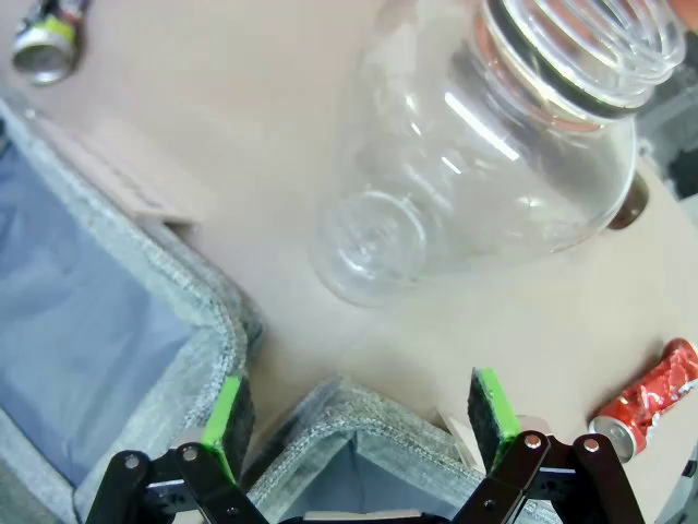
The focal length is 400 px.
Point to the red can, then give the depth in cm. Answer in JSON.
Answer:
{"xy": [651, 397], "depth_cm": 24.6}

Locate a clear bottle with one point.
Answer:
[480, 152]

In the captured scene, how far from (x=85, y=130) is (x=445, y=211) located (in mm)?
281

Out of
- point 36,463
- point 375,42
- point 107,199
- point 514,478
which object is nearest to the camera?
point 514,478

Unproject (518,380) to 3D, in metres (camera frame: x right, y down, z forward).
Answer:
(0.124, 0.081, 0.266)

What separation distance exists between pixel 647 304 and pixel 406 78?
294mm

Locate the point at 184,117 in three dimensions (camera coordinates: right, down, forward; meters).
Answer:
(-0.120, -0.111, 0.260)

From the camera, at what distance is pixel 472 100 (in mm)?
278

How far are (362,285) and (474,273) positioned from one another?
0.08 metres

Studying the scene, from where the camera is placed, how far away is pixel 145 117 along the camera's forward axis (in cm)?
25.6

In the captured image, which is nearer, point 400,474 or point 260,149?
point 400,474

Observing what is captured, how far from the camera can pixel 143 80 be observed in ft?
0.85

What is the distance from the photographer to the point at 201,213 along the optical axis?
252 mm

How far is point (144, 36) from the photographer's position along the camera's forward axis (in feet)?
0.87

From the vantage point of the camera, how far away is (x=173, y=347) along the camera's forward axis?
0.739ft

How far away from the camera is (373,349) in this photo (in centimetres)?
25.6

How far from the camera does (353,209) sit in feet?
0.88

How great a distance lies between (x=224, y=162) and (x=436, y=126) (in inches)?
6.14

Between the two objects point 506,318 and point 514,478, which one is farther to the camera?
point 506,318
